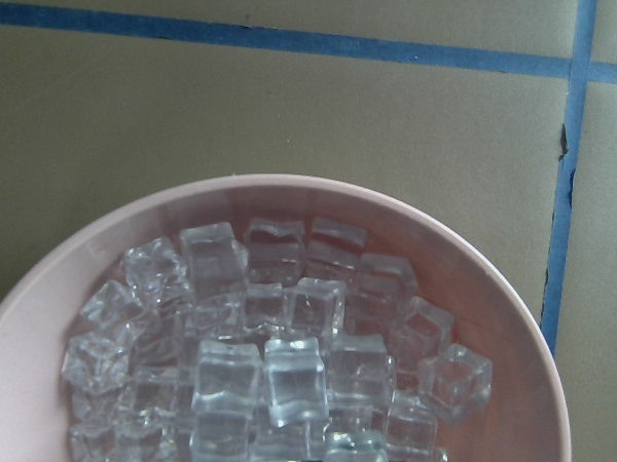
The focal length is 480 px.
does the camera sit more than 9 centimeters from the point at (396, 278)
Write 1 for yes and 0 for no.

1

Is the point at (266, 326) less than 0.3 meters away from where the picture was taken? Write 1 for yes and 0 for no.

1

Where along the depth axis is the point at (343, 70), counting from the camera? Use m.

0.239 meters

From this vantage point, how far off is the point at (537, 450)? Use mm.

169 millimeters

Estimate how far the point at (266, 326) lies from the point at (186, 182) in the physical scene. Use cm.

9.0 centimeters

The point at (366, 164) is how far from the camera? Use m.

0.244 meters

